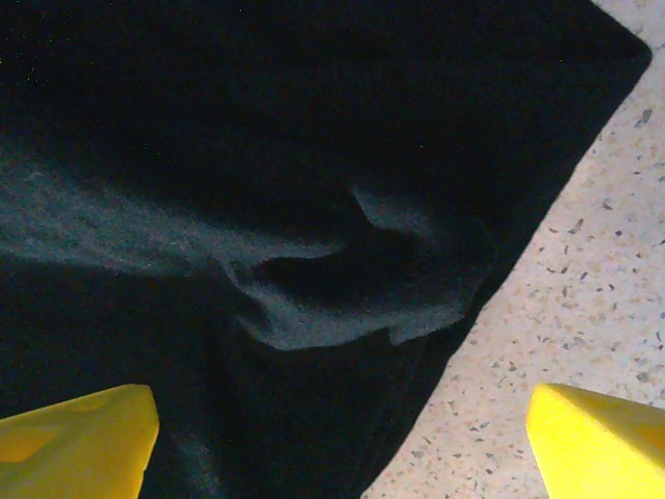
What distance separates the point at (592, 286) from the camera? A rough figure will do. approximately 0.13 m
Determine whether the point at (622, 208) is positioned at a distance of less than 0.22 m from the camera. Yes or no? yes
Need depth of the point at (521, 272) from the camera. A rough figure will do. approximately 0.13 m
Give the depth of the point at (590, 174) relative to the camera. A rough figure will do. approximately 0.12 m
what depth is the point at (494, 268) at
A rough figure will do. approximately 0.13 m
So how far away from us is the point at (299, 206) in this picture? A rough figure will do. approximately 0.13 m
